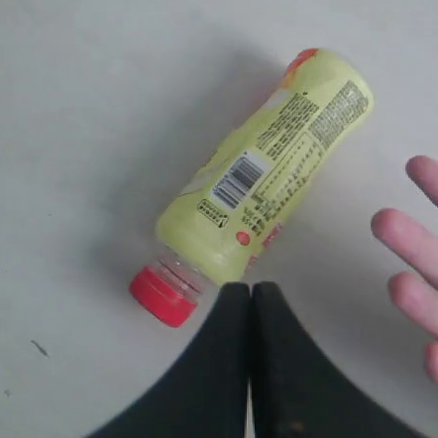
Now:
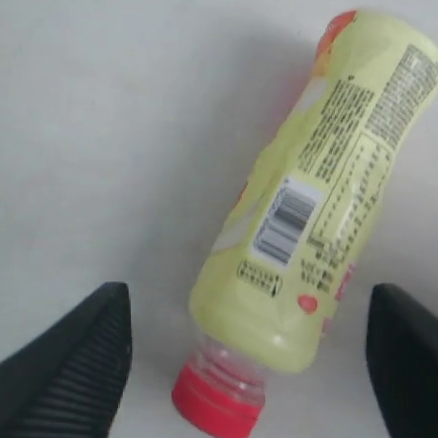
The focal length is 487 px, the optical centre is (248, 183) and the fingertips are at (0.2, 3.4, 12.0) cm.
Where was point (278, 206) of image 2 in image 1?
[236, 169]
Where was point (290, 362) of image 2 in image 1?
[223, 275]
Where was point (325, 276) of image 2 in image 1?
[259, 223]
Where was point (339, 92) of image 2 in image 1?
[295, 101]
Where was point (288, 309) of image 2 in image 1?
[229, 239]
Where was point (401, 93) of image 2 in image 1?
[337, 112]
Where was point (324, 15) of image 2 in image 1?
[296, 48]
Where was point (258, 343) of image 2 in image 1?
[203, 256]
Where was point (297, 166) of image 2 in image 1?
[255, 144]
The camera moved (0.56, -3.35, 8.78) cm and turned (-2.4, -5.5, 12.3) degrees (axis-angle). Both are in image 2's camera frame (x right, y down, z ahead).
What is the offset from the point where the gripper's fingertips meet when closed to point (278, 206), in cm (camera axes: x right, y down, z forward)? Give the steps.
In image 1: (236, 169)
Lens distortion: small
Corrected for the turn = (236, 169) rotated by (2.4, 5.5, -12.3) degrees = (278, 147)
Shift in y = 147 - 206 = -59 px
Pixels from centre = 147 - 183 = -36 px
Depth = (focal length · move down - pixels from centre · move ahead) / shift = (487 · (-3.35) - (-36) · 8.78) / (-59) = (-1631.45 - (-316.08)) / (-59) = -1315.37 / (-59) = 22.3 cm
Right of the camera = (x - centre x) · depth / focal length = (278 - 248) · 22.3 / 487 = 1.4 cm
Down from the camera = (y - centre y) · depth / focal length = (206 - 183) · 22.3 / 487 = 1.1 cm
From the fingertips = (right, down, depth) - fingertips = (1.4, 1.1, 22.3) - (0.2, 3.4, 12.0) = (1.2, -2.3, 10.3) cm
Would the fingertips close on that exact spot? no
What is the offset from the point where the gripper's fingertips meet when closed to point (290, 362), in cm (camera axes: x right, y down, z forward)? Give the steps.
In image 1: (223, 275)
Lens distortion: small
Corrected for the turn = (223, 275) rotated by (2.4, 5.5, -12.3) degrees = (287, 252)
Shift in y = 252 - 362 = -110 px
Pixels from centre = 252 - 183 = 69 px
Depth = (focal length · move down - pixels from centre · move ahead) / shift = (487 · (-3.35) - 69 · 8.78) / (-110) = (-1631.45 - 605.82) / (-110) = -2237.27 / (-110) = 20.3 cm
Right of the camera = (x - centre x) · depth / focal length = (290 - 248) · 20.3 / 487 = 1.8 cm
Down from the camera = (y - centre y) · depth / focal length = (362 - 183) · 20.3 / 487 = 7.5 cm
From the fingertips = (right, down, depth) - fingertips = (1.8, 7.5, 20.3) - (0.2, 3.4, 12.0) = (1.6, 4.1, 8.3) cm
Would the fingertips close on that exact spot? no
